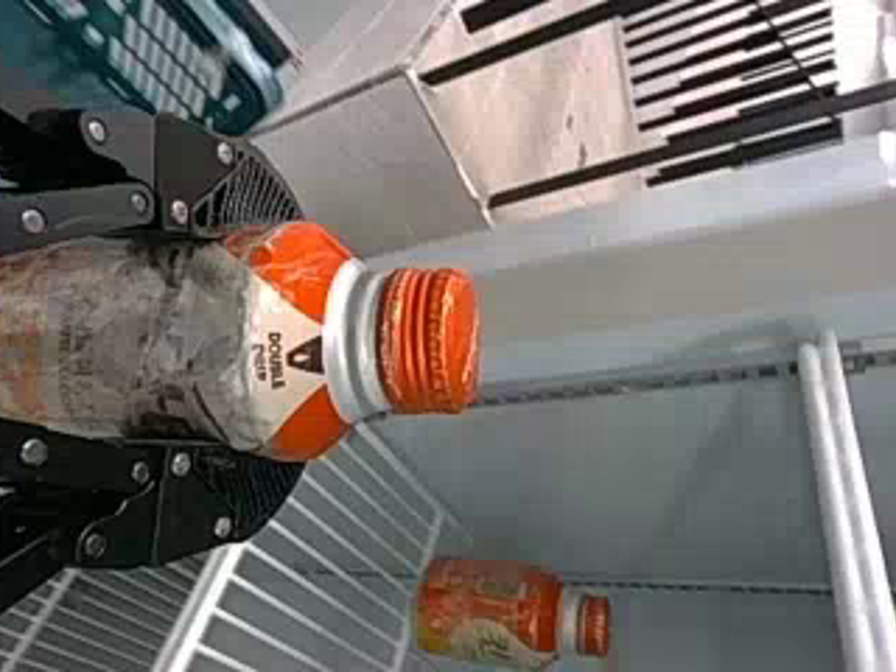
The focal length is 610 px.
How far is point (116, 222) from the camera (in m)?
0.119
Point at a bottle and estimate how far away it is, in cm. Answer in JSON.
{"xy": [239, 340], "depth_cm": 13.9}
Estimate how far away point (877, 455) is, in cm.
33.7
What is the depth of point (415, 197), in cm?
118.3
